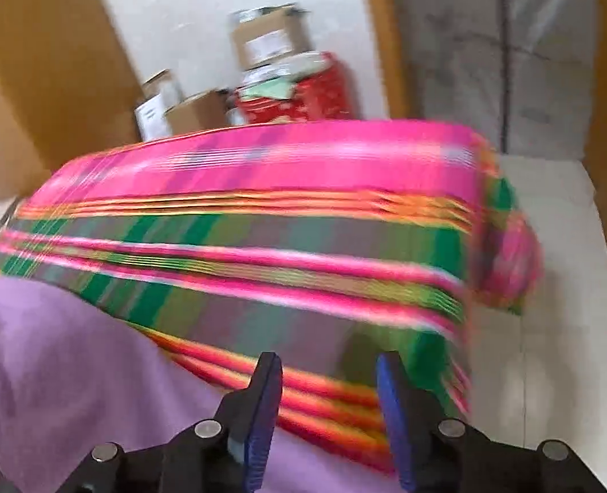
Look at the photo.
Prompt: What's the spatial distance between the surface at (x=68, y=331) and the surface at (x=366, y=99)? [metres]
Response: 1.095 metres

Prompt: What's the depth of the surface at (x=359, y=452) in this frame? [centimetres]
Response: 13.1 centimetres

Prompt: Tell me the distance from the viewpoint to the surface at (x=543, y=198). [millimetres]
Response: 1115 millimetres

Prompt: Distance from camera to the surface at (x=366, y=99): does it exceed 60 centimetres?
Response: yes

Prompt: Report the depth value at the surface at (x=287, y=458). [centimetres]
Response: 13.2 centimetres

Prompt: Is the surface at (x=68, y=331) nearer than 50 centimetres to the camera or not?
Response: yes

